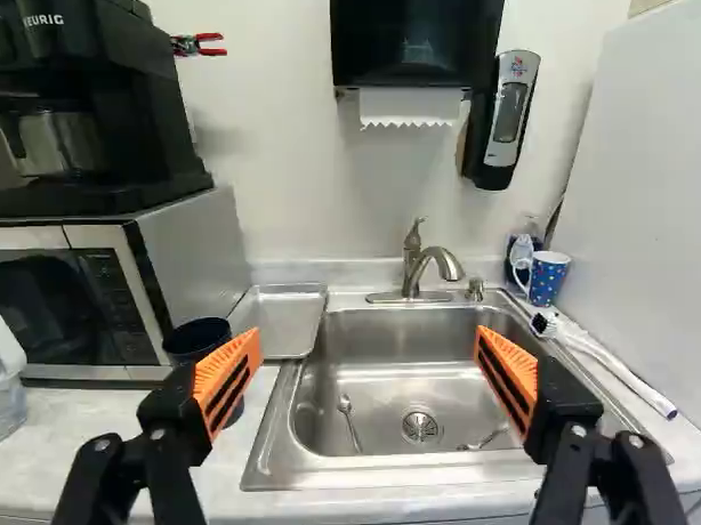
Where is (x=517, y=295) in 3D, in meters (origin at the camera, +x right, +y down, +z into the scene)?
(0.512, 0.100, 0.803)

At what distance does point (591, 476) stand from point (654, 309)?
1.940 feet

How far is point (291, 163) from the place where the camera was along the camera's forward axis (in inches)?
30.23

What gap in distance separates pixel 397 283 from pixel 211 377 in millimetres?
770

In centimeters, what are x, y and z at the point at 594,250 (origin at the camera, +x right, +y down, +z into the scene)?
(57.8, -2.8, 61.1)

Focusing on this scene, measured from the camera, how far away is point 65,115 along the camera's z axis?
18.58 inches

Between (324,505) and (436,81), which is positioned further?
(436,81)

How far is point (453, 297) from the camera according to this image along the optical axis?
801 mm

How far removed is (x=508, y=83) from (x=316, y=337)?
0.715 m

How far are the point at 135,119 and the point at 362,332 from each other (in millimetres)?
672

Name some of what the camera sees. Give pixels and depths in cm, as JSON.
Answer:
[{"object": "metal tray", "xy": [280, 317], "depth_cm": 73.5}, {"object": "microwave", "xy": [93, 285], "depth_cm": 43.1}]

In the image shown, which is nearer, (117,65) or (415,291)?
(117,65)

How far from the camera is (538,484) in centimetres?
34.2

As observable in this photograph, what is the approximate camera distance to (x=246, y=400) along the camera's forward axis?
0.495 metres

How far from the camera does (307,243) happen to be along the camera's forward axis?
0.857 m

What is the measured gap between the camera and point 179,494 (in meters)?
0.085

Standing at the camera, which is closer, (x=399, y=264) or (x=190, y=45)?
(x=190, y=45)

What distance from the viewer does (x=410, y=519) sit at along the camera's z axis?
1.107 feet
